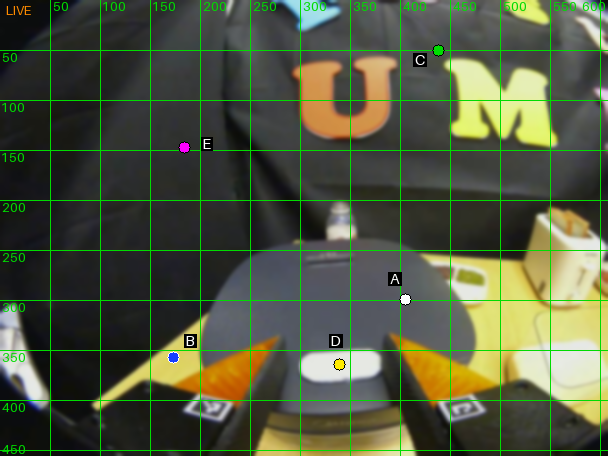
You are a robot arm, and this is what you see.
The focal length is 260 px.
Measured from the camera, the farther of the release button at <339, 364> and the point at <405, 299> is the point at <405, 299>.
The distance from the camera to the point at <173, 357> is 341 millimetres.
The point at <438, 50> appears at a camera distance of 487 millimetres.
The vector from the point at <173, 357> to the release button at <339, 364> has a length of 358 millimetres.
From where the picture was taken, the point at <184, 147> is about 707 millimetres away.
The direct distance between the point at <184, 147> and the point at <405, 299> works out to 778 millimetres.
